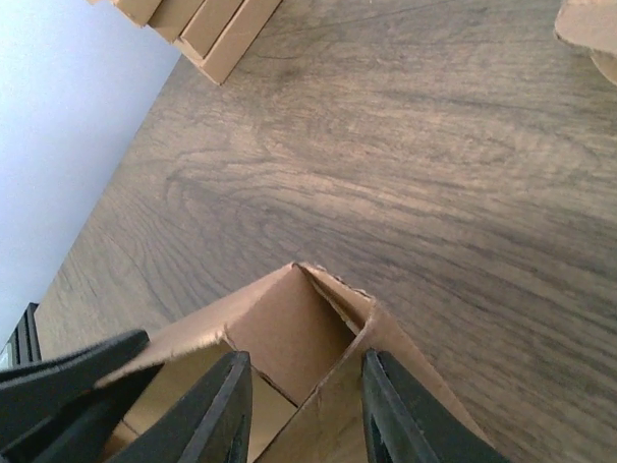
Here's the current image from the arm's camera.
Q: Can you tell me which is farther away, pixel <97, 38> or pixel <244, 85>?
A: pixel <97, 38>
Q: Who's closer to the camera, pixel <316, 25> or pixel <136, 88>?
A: pixel <316, 25>
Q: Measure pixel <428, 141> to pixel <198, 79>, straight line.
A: 395 millimetres
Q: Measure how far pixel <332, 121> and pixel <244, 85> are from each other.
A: 169 millimetres
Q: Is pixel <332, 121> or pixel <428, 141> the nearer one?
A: pixel <428, 141>
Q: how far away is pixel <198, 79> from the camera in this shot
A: 522 millimetres
